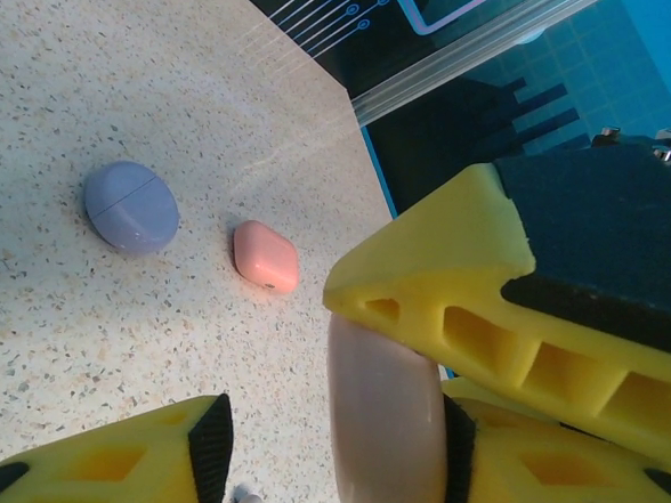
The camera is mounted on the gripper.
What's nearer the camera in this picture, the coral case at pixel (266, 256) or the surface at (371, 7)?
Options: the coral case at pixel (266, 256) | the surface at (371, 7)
the coral case at pixel (266, 256)
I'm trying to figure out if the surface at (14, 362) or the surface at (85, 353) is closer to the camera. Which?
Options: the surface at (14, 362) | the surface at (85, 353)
the surface at (14, 362)
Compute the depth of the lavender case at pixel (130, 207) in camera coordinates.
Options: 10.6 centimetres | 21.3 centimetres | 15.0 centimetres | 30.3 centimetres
21.3 centimetres
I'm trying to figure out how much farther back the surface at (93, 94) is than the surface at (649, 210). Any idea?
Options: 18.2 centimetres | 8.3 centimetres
18.2 centimetres
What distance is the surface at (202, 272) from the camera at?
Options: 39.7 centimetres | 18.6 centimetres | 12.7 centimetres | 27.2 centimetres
27.2 centimetres
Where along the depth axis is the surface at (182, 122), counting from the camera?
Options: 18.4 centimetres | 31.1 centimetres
31.1 centimetres
